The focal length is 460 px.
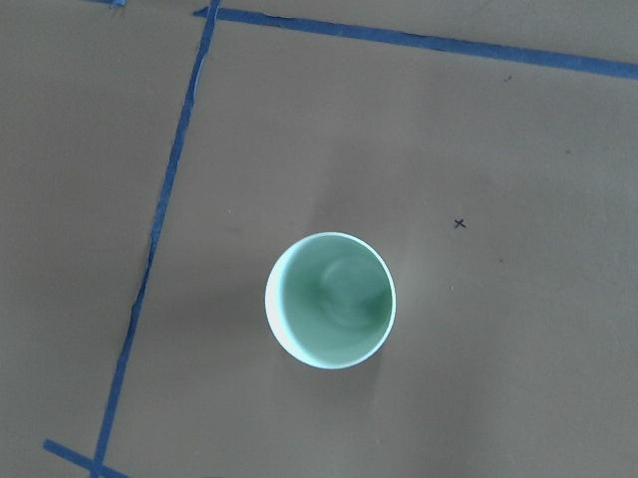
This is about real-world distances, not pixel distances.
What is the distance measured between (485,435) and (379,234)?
0.512 ft

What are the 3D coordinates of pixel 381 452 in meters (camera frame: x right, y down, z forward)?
(0.044, 0.155, 0.331)

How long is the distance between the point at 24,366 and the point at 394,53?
41.7cm

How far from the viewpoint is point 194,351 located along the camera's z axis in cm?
37.2

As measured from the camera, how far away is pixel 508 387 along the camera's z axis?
1.021 feet

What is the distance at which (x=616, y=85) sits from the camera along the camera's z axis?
0.302m

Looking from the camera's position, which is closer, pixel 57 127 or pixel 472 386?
pixel 472 386

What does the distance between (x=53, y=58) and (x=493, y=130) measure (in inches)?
15.38

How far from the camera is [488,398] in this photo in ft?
1.031

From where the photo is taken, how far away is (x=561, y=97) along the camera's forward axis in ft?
1.018

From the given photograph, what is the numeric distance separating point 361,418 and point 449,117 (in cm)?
22.7

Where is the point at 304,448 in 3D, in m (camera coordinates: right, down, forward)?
(-0.012, 0.159, 0.346)

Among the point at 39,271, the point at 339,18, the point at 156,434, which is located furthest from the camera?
the point at 39,271

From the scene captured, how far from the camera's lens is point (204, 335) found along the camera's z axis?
0.371 meters

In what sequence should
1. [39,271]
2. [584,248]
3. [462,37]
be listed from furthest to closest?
1. [39,271]
2. [462,37]
3. [584,248]

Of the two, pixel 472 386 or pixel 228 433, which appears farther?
pixel 228 433

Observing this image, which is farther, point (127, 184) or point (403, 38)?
point (127, 184)

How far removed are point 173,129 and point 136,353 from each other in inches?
7.47

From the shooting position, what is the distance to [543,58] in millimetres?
314

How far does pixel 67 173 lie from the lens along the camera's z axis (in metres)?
0.412

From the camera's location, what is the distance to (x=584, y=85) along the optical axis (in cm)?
30.7

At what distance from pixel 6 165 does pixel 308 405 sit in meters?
0.355

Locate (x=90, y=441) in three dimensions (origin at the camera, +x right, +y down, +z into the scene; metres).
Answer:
(-0.197, 0.175, 0.394)
